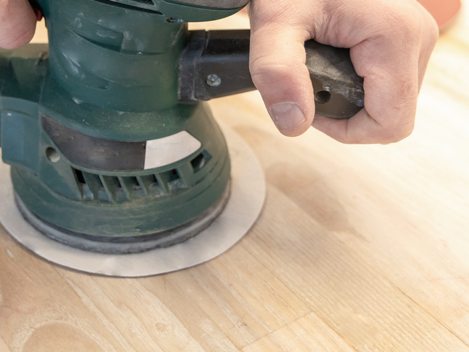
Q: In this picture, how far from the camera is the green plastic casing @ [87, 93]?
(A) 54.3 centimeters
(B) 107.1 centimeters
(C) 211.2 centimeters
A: (A) 54.3 centimeters
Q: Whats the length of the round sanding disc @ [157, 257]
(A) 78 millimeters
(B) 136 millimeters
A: (B) 136 millimeters
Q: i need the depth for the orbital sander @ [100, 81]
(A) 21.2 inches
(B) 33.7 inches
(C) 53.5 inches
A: (A) 21.2 inches
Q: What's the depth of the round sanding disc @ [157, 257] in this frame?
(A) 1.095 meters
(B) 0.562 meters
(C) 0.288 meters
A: (B) 0.562 meters
